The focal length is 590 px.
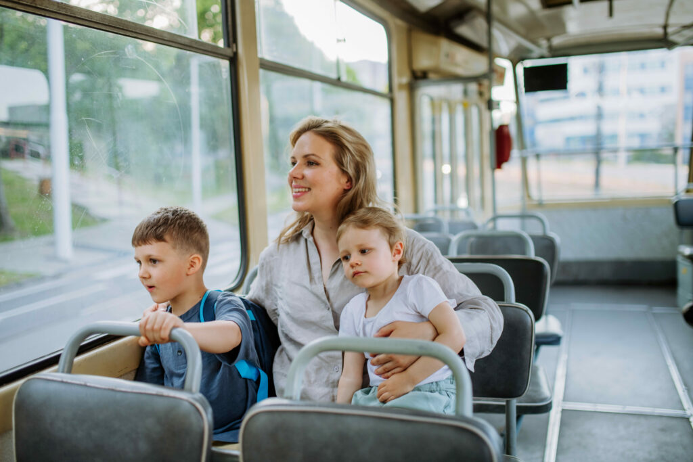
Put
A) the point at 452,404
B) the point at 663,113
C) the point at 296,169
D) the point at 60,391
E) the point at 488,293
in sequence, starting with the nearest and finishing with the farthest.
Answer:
the point at 60,391, the point at 452,404, the point at 296,169, the point at 488,293, the point at 663,113

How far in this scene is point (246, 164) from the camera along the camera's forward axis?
3061 millimetres

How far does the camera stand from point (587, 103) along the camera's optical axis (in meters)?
7.17

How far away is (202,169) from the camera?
285cm

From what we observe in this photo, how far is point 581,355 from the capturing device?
4.36m

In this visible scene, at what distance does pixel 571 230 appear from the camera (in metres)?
7.12

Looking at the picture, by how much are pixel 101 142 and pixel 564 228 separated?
6.10 meters

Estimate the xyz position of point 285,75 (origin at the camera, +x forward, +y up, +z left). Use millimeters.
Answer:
(3572, 935, 364)

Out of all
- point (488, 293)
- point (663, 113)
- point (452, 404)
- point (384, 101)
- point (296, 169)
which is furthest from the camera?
point (663, 113)

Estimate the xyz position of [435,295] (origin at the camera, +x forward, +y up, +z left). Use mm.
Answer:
(1568, -170, -235)

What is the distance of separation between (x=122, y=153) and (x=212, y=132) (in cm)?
65

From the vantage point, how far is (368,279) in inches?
62.4

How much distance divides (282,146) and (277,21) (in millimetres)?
719

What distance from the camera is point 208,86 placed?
284 centimetres

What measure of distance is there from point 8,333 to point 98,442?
77 centimetres

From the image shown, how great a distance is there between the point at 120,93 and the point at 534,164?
6141 millimetres

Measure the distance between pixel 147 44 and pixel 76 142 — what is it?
0.58m

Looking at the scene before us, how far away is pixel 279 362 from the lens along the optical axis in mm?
1886

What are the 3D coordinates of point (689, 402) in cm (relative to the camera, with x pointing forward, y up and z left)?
(337, -97, -194)

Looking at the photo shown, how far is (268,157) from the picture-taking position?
3414mm

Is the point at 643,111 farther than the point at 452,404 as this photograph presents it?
Yes

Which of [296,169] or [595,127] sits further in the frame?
[595,127]

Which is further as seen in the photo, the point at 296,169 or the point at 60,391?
the point at 296,169
